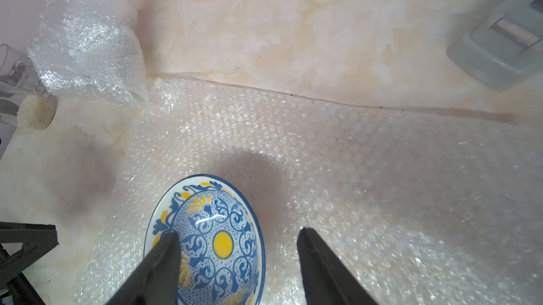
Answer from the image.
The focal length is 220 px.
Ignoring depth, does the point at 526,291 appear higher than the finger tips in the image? No.
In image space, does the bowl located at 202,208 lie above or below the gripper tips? In the image, the bowl located at 202,208 is above the gripper tips.
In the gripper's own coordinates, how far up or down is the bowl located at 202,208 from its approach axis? It's 0.090 m down in the gripper's frame.
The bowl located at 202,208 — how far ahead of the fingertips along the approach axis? 0.103 m ahead.
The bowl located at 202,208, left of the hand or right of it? My answer: left.
